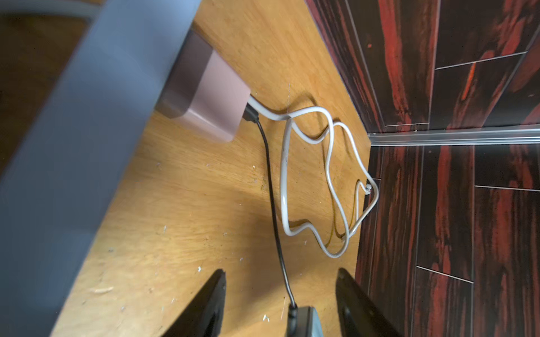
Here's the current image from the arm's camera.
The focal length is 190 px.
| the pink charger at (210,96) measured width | 5 centimeters. |
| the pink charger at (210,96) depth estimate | 10 centimeters. |
